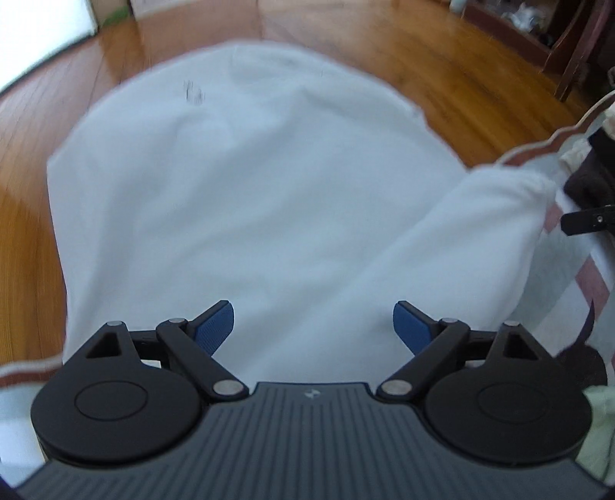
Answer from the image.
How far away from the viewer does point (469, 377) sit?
63 millimeters
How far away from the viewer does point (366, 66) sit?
361 millimeters
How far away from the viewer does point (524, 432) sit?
41 millimeters
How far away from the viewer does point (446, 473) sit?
38 millimeters
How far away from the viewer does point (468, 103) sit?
347 millimeters
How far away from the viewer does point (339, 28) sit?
429 millimeters
